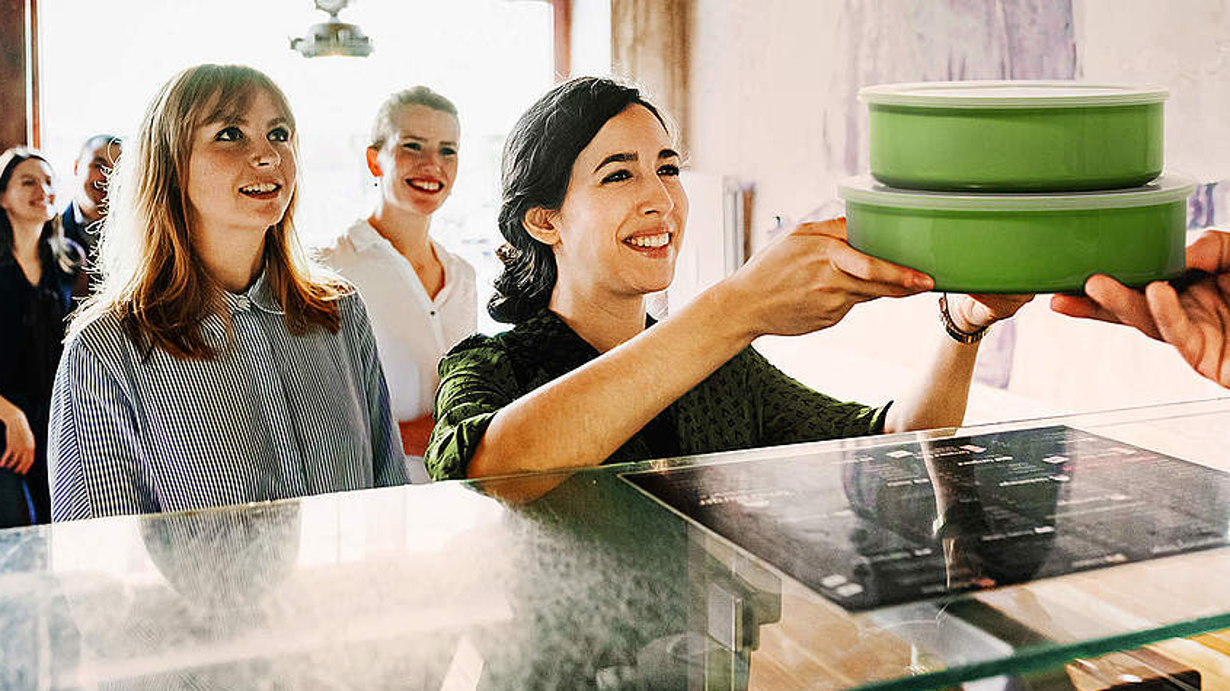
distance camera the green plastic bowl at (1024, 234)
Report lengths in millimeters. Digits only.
1048
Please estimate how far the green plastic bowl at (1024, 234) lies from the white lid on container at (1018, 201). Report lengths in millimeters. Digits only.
21
